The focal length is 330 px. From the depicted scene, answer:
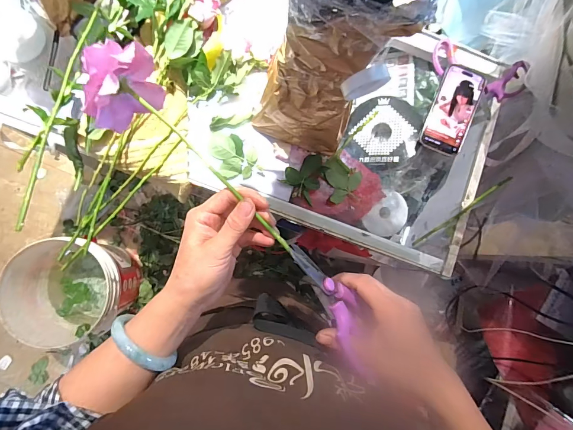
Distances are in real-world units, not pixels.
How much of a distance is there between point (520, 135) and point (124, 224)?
121.9 cm

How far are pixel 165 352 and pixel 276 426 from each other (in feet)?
0.45

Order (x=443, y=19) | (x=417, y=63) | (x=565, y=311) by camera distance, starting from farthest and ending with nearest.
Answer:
(x=443, y=19) > (x=565, y=311) > (x=417, y=63)

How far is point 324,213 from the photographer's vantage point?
1.814ft

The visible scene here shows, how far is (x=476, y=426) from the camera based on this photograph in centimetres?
29.7

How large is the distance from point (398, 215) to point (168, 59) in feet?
1.58

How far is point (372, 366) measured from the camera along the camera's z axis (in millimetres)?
312

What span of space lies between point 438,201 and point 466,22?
2.322 feet

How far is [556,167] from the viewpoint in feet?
1.78

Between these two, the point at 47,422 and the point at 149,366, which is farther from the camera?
the point at 149,366

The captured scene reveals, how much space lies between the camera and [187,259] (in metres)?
0.29

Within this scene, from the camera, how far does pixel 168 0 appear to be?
1.572ft

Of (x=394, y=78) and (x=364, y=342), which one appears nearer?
(x=364, y=342)

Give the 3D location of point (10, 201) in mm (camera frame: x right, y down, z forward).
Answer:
(-1040, -50, 1193)

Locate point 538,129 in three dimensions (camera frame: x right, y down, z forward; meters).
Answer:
(0.418, -0.142, 0.571)

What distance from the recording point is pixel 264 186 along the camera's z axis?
0.55 meters

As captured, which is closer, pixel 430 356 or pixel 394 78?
pixel 430 356

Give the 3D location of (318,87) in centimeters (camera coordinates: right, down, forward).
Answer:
(4.0, -16.0, 41.7)

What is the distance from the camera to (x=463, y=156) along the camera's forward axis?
0.64m

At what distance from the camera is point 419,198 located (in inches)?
27.51

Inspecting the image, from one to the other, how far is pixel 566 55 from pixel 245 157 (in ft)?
1.44

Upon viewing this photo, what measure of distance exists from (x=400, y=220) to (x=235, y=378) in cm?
48.2

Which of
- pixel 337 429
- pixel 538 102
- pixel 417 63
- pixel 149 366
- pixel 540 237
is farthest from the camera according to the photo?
pixel 540 237
